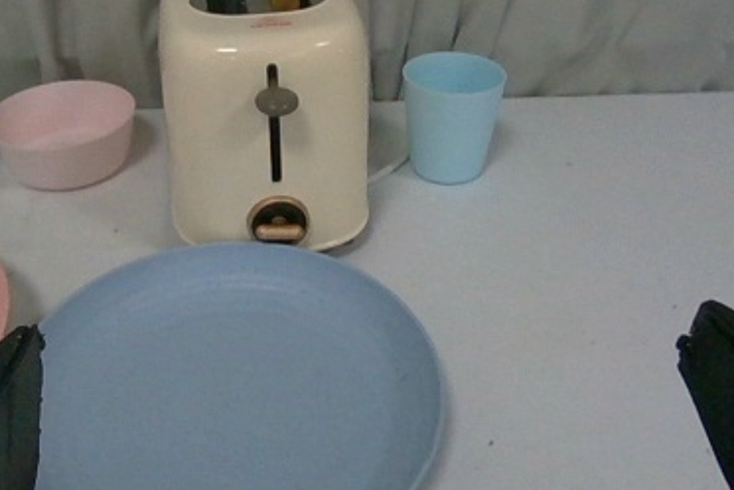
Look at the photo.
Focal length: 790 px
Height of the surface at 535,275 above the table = 0.0 centimetres
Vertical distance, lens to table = 33.6 centimetres
